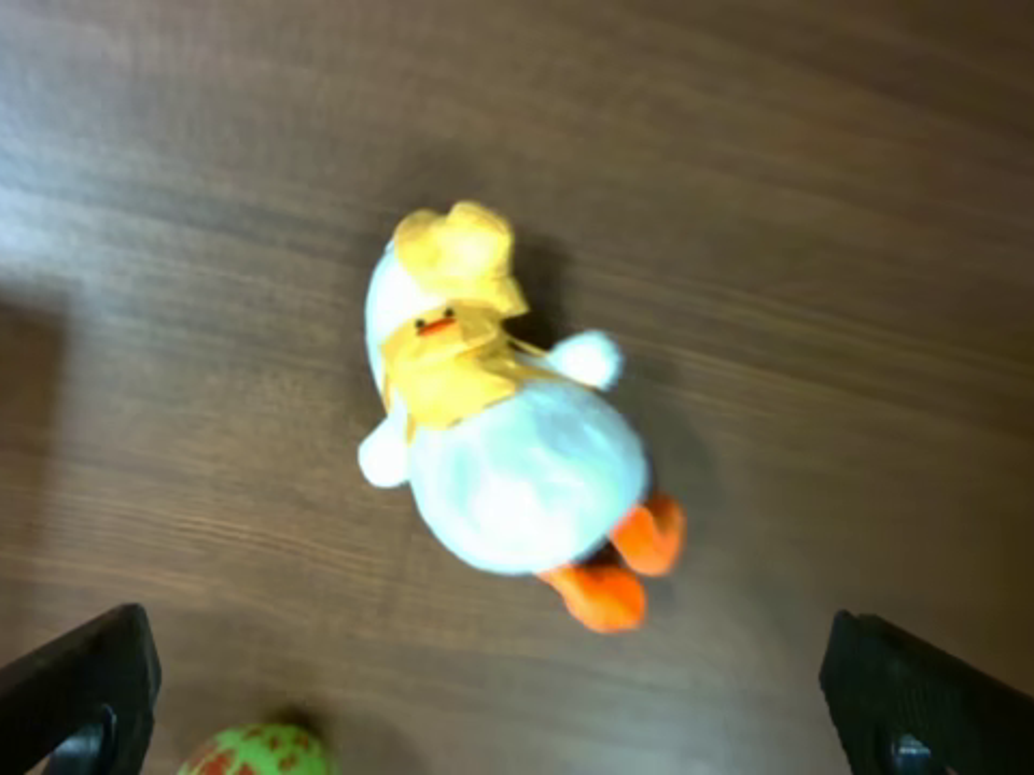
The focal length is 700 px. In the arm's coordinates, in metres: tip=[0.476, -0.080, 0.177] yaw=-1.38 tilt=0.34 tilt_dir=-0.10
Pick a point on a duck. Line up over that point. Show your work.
Duck: pixel (507, 442)
Going straight down, the gripper lands at: (470, 460)
Offset right in the image ~ 0.011 m
Offset up in the image ~ 0.006 m
Image right, in the arm's axes = (cos(yaw), sin(yaw)) = (cos(-1.38), sin(-1.38)) = (0.190, -0.982)
Image up, in the arm's axes = (-sin(yaw), cos(yaw)) = (0.982, 0.190)
Move = offset right * image right + offset up * image up = 0.011 * (0.190, -0.982) + 0.006 * (0.982, 0.190) = (0.008, -0.010) m
Goal = tip + move = (0.476, -0.080) + (0.008, -0.010) = (0.484, -0.090) m
Distance to move = sqrt(0.008**2 + (-0.010)**2) = 0.013 m
Lined up to begin with (within 0.02 m)? 0.013 < 0.02, so yes
